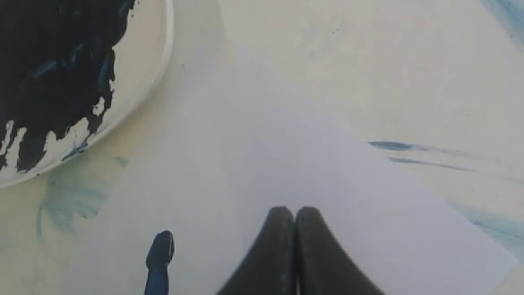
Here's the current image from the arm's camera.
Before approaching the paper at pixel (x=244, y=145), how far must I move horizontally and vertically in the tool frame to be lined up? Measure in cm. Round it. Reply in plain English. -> It's 2 centimetres left and 2 centimetres down in the gripper's frame.
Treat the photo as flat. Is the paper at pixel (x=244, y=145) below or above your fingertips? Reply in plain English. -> The paper at pixel (x=244, y=145) appears above the fingertips in the photo.
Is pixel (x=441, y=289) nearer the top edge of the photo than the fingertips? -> No.
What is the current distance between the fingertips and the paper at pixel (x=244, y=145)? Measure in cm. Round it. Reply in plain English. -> The paper lies roughly 13 centimetres from the fingertips.
